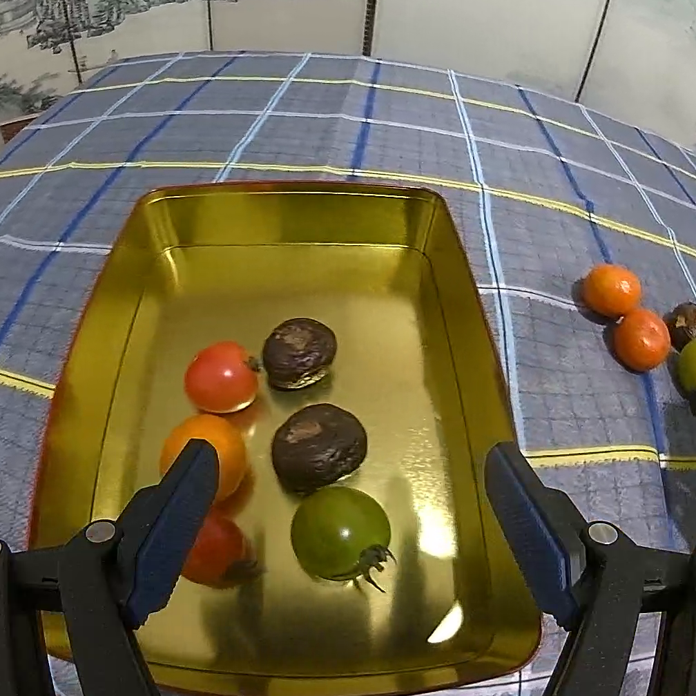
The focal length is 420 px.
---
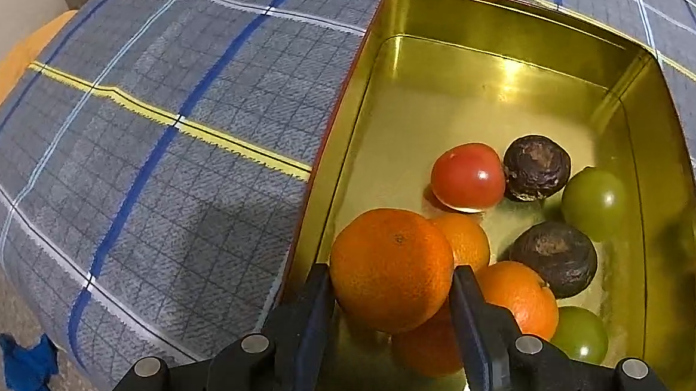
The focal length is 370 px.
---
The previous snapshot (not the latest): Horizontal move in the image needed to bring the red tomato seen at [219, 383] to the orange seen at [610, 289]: right.
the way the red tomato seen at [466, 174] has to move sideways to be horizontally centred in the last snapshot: left.
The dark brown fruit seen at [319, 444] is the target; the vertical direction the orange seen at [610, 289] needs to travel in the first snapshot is down.
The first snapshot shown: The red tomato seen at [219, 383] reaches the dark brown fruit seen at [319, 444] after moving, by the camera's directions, 4.4 cm to the right, 2.1 cm down and 1.7 cm back.
